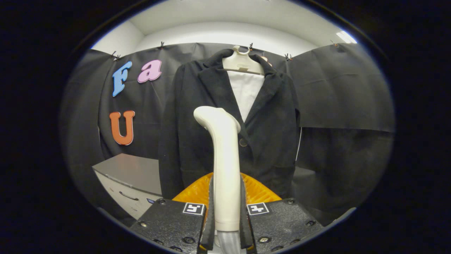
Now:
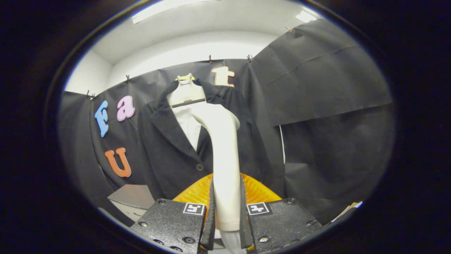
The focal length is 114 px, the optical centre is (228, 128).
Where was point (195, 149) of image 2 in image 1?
[243, 120]
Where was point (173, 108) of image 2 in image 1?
[228, 71]
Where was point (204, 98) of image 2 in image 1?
[260, 73]
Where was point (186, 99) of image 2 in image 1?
[244, 67]
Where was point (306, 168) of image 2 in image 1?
[312, 176]
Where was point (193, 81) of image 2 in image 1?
[250, 55]
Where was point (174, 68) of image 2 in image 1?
[213, 46]
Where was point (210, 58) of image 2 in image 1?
[251, 45]
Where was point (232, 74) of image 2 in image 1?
hidden
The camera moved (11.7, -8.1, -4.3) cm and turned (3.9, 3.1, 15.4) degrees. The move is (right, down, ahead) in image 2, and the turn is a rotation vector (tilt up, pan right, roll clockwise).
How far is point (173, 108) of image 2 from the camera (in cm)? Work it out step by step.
In image 1: (228, 71)
Lens distortion: too large to triangulate
Depth ≈ 33.4 cm
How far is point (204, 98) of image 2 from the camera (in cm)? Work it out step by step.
In image 1: (260, 73)
Lens distortion: too large to triangulate
Depth ≈ 37.0 cm
